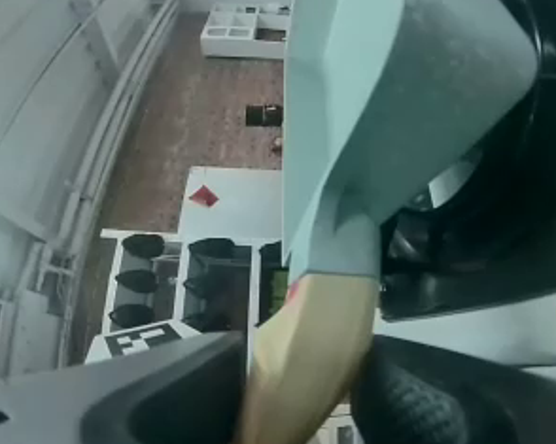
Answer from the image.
Question: Which lies at the greater depth: the point at (159, 274) or the point at (405, 418)? Answer in a sentence.
Answer: The point at (159, 274) is more distant.

Question: Which lies at the greater depth: the point at (89, 25) or the point at (84, 144)? Answer in a sentence.
Answer: The point at (84, 144) is more distant.

Question: Which lies at the greater depth: the point at (87, 210) or the point at (114, 310)? Answer in a sentence.
Answer: The point at (87, 210) is more distant.

Question: depth of the point at (199, 65)
[centimeters] Roughly is fine. Tell me briefly.
Answer: 321 cm or so.

Question: need distance the point at (114, 310) to the point at (87, 210)
[centimeters] Roughly is fine. Tell me briefly.
Answer: Roughly 115 cm in a straight line.

Question: How far is it from the point at (405, 418) over to the point at (199, 65)? [centimeters] Roughly is fine. Answer in a sentence.
Answer: My estimate is 387 cm.

